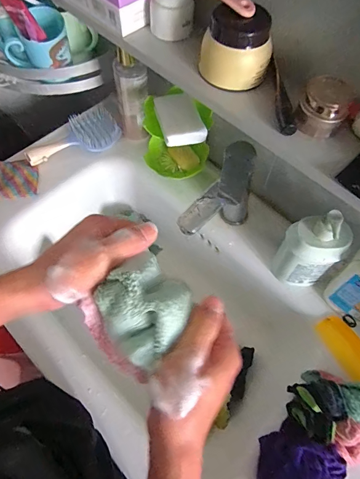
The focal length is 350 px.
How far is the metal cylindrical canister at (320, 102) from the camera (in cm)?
37.4
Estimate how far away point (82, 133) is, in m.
0.696
